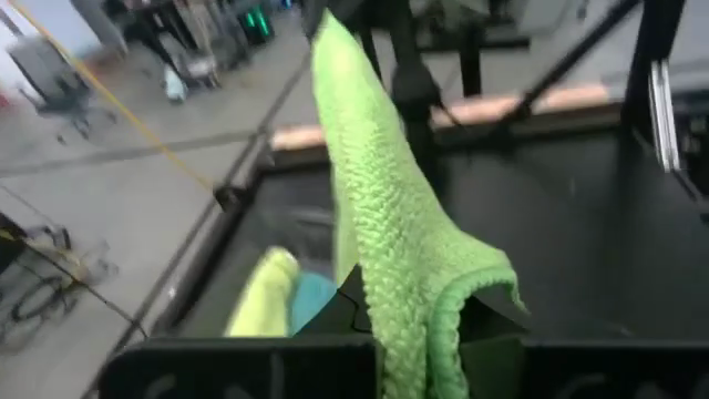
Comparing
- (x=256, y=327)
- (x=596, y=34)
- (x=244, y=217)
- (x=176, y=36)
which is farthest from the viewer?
(x=176, y=36)

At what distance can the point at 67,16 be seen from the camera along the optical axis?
4384mm

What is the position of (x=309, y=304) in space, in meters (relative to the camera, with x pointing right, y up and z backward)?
(-0.064, -0.135, -0.478)

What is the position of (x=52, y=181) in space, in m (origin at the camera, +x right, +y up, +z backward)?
(-3.003, 0.217, -3.494)

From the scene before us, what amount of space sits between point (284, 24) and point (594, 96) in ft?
17.922

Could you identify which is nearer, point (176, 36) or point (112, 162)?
point (112, 162)

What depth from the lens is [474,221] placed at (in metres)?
0.562

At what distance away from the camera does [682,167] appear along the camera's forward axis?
1.723 feet

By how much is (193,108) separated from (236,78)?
2.253ft

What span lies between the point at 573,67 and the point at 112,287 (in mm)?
2504

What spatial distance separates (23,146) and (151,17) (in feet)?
7.319

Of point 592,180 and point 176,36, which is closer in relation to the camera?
point 592,180

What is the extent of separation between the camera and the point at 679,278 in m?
0.410

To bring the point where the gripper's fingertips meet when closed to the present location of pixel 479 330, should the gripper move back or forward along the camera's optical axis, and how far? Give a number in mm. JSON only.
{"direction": "back", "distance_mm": 50}

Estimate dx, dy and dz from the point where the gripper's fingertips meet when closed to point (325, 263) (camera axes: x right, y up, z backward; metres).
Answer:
(-0.061, -0.076, -0.462)

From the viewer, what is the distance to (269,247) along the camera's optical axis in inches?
25.40

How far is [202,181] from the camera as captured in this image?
2798mm

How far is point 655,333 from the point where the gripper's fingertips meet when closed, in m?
0.425

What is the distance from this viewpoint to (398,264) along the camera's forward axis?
8.2 cm

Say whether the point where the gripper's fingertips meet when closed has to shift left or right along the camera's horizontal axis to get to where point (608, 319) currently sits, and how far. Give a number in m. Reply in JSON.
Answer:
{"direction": "right", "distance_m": 0.273}

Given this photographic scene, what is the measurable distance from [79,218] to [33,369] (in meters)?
1.334

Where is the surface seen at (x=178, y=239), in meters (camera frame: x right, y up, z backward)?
(-1.159, -0.238, -2.319)

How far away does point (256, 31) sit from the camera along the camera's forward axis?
192.97 inches

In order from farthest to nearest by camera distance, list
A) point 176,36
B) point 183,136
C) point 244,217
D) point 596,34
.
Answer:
point 176,36
point 183,136
point 244,217
point 596,34

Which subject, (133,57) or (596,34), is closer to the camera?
(596,34)

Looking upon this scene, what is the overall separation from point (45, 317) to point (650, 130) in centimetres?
299.4

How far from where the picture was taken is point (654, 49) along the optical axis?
0.536 meters
